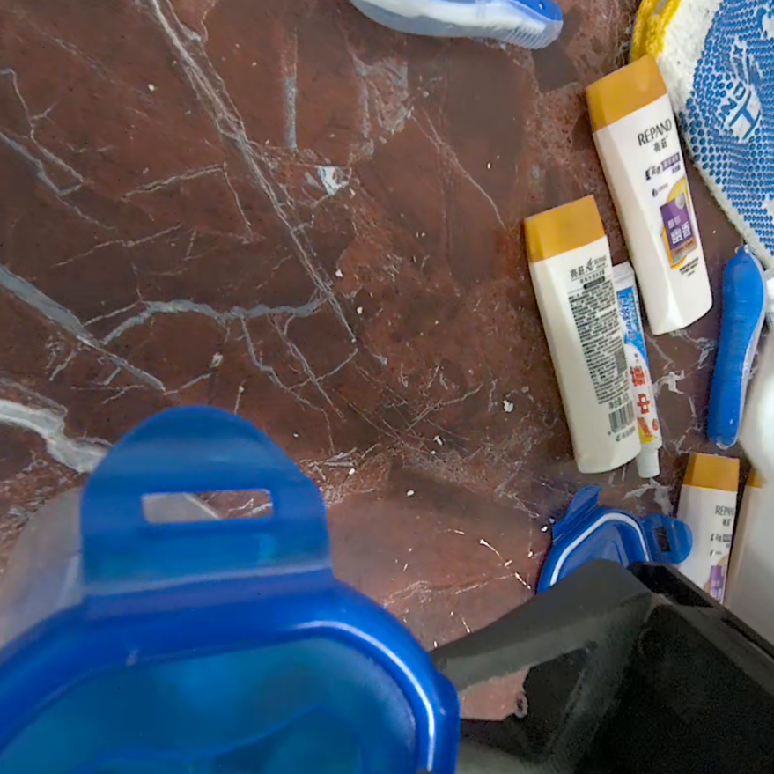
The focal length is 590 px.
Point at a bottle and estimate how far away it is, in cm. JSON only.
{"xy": [567, 245], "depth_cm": 26.2}
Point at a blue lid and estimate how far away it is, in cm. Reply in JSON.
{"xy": [596, 531], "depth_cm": 31.5}
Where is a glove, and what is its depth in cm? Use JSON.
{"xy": [767, 121], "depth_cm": 34.7}
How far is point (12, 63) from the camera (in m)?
0.18
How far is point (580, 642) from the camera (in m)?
0.15
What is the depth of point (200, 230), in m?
0.21
